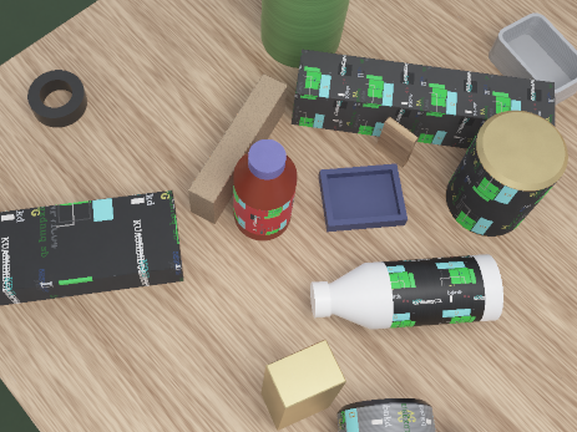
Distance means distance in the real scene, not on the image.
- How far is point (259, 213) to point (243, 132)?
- approx. 9 centimetres
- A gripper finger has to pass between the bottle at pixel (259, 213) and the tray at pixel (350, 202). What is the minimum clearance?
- approx. 3 centimetres
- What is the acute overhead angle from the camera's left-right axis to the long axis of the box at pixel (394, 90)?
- approx. 7 degrees
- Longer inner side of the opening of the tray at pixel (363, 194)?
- approx. 6 centimetres
